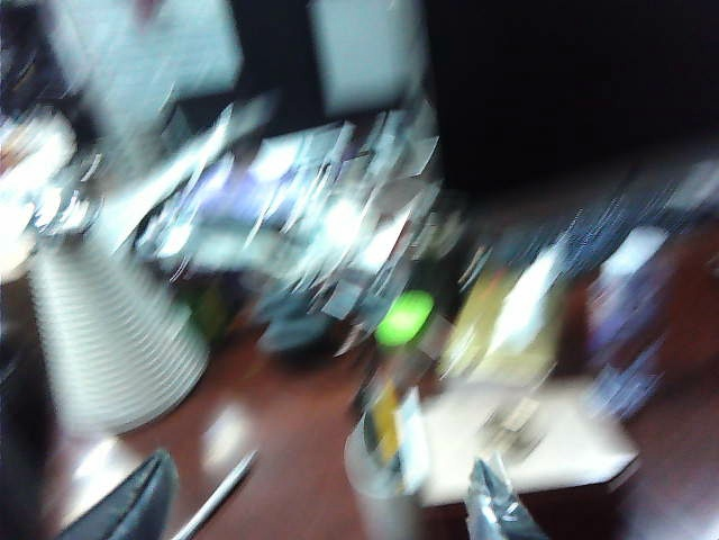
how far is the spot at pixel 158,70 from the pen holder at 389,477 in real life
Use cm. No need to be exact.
Approximately 198 cm.
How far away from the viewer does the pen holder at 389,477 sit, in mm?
I'd say 394 mm.
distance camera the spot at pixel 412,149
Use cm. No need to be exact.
Roughly 124 cm.
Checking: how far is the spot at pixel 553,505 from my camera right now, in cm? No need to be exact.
Roughly 39 cm from the viewpoint.
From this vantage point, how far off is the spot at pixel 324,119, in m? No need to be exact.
1.18 m, roughly.
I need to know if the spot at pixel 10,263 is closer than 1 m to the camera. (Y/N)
Y
